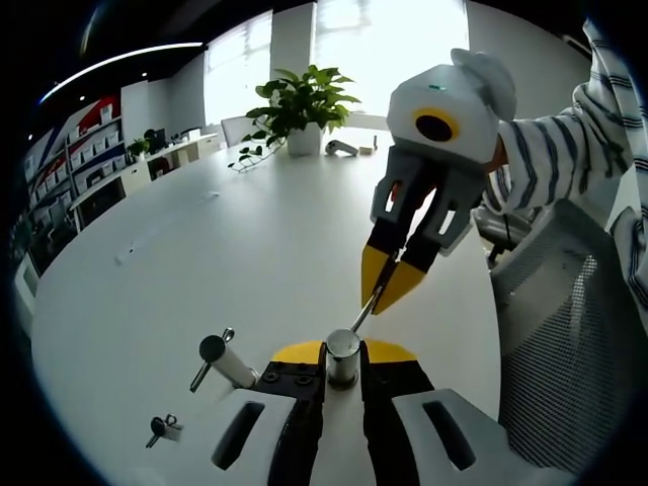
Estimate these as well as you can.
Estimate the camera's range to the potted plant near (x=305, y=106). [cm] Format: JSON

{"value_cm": 61.7}

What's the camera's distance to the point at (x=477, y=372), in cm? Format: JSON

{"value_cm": 14.6}

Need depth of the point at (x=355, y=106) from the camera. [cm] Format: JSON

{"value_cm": 206.7}

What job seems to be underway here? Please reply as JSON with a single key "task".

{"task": "using two grippers to handle a thin metal pin at a small metal cylinder"}

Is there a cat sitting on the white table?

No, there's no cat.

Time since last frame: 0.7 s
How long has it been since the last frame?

0.7 s

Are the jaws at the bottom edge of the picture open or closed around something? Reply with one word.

Closed

